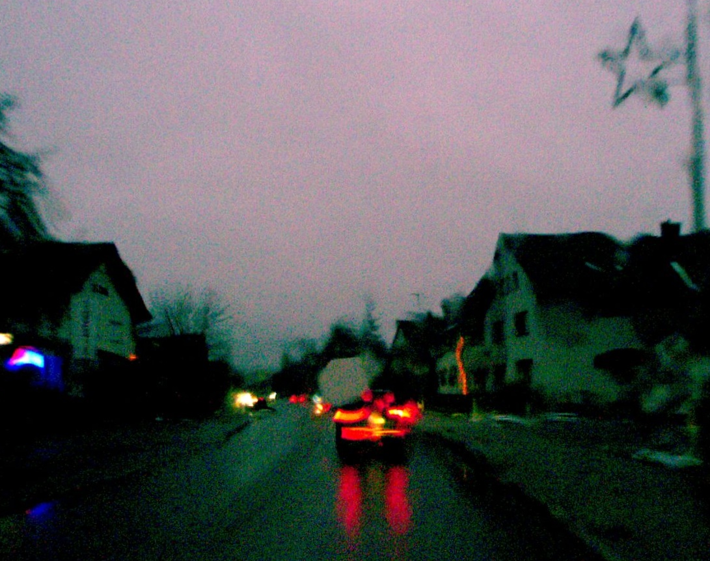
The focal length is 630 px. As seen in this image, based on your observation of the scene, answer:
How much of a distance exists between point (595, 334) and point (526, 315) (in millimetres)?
4557

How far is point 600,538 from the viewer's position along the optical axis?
5.77m

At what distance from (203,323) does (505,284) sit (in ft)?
89.5

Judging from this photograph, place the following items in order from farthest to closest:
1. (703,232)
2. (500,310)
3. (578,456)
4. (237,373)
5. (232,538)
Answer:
(237,373), (500,310), (578,456), (703,232), (232,538)

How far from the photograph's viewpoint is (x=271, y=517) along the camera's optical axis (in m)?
7.41

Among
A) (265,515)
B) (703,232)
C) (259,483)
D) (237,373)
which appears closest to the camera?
(265,515)

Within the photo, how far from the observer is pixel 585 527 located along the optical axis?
6.32 meters

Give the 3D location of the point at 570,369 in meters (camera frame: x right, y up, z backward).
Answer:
(12.09, -4.84, -34.34)

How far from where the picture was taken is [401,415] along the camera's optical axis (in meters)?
15.3

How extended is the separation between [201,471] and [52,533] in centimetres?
563

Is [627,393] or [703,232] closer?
[703,232]

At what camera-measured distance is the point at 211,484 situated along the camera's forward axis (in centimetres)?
1073

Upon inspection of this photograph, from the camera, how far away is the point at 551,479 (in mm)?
9245

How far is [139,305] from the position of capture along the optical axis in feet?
152

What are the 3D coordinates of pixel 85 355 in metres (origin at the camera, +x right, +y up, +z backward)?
(-11.92, -3.34, -28.70)

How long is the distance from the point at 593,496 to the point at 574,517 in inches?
43.4

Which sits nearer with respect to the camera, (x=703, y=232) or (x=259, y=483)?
(x=703, y=232)

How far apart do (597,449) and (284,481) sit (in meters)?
7.10

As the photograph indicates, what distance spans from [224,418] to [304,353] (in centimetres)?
1109

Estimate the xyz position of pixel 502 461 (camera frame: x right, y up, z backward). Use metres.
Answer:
(2.90, -3.45, -11.77)

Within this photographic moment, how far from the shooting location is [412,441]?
14977 mm

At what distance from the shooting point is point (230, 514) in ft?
25.6

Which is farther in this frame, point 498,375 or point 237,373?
point 237,373
